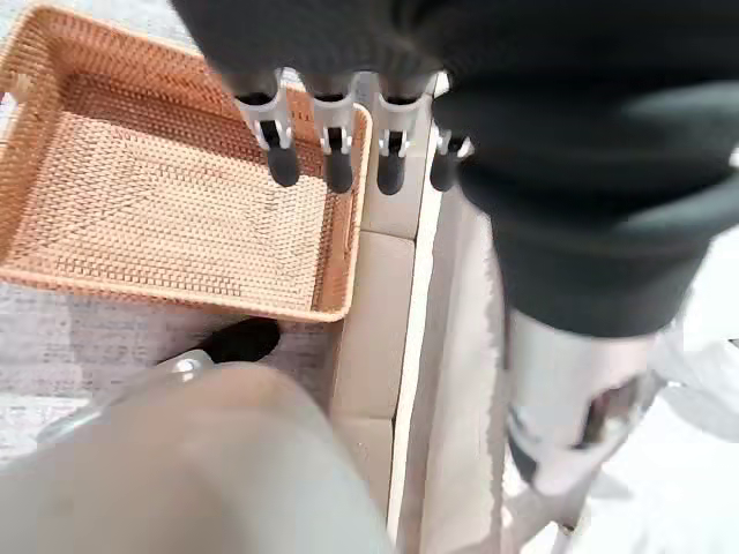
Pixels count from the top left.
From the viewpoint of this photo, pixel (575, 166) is 5.4 cm away.
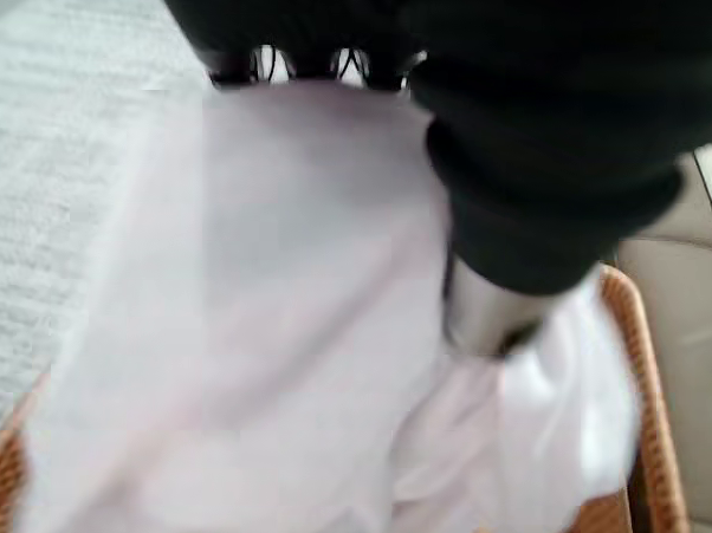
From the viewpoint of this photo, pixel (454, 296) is 8.4 cm away.
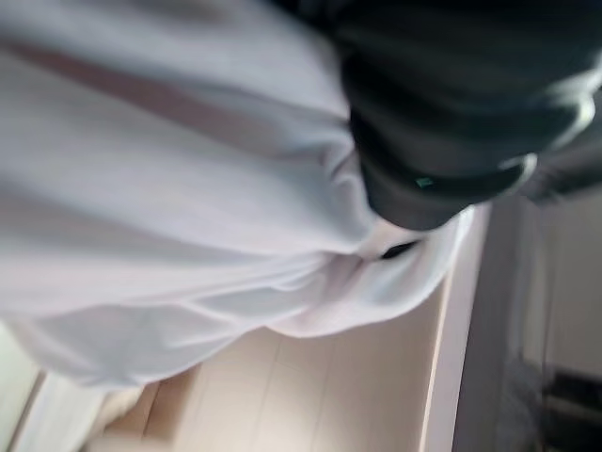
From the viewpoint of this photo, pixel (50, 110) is 6.5 cm away.
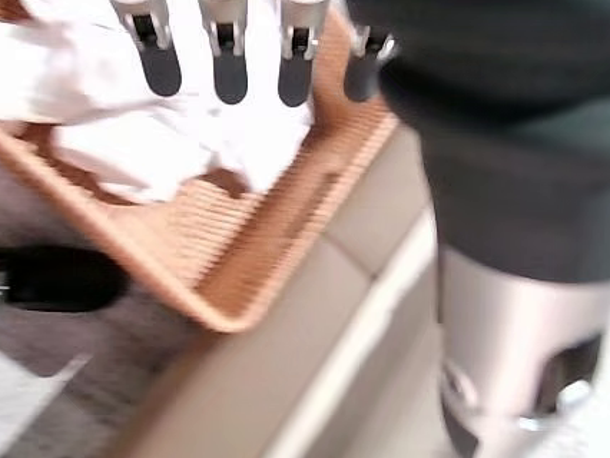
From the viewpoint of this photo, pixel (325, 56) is 46.9 cm away.
